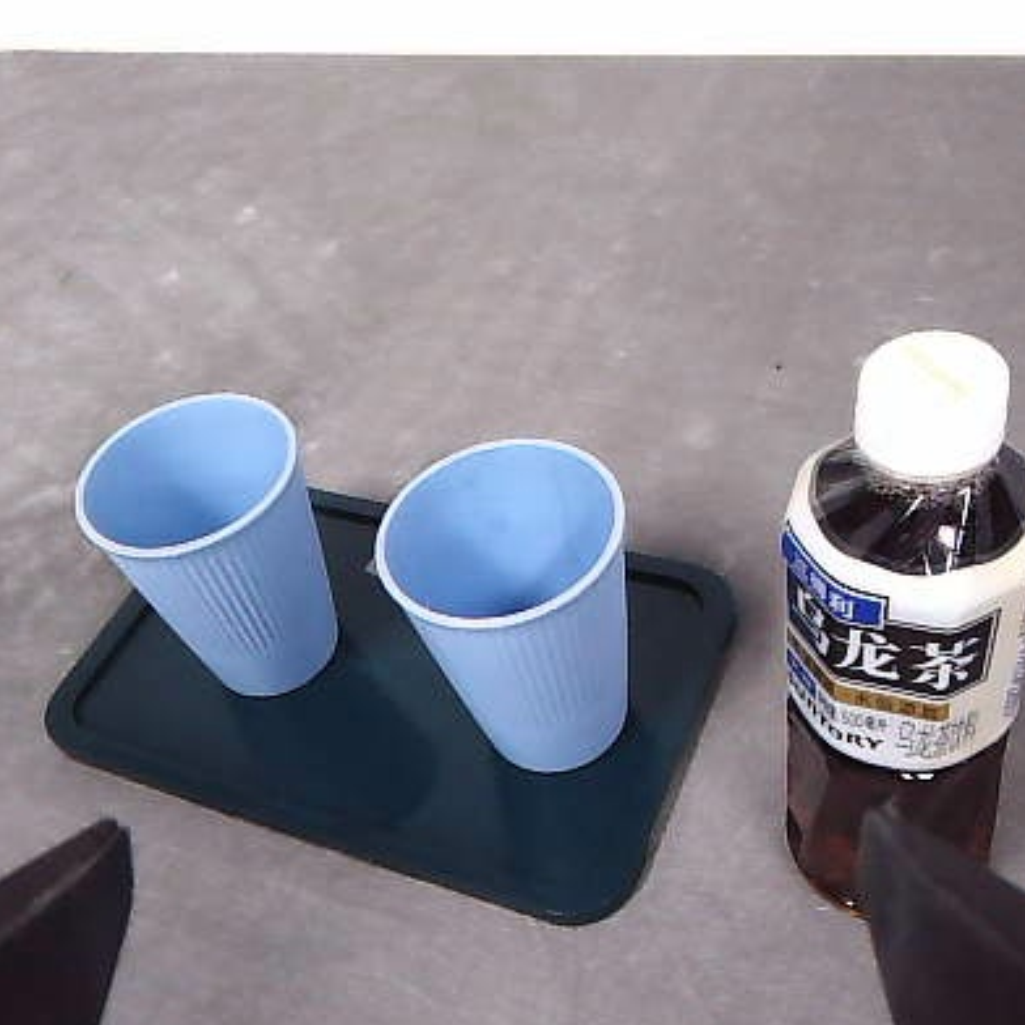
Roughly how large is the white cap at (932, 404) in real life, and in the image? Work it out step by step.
Physical size ≈ 3.2 cm
Edge pixels: (932, 330), (932, 477)
Apparent size = 477 − 330 = 147 px
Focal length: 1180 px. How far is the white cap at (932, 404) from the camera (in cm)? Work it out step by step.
Depth = focal length × physical size / apparent size = 1180 × 3.2 / 147 = 25.7 cm
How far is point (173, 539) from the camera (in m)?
0.472
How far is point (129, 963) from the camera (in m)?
0.428
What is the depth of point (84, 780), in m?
0.485
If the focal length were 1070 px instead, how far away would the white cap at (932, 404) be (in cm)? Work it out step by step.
Depth = focal length × physical size / apparent size = 1070 × 3.2 / 147 = 23.3 cm
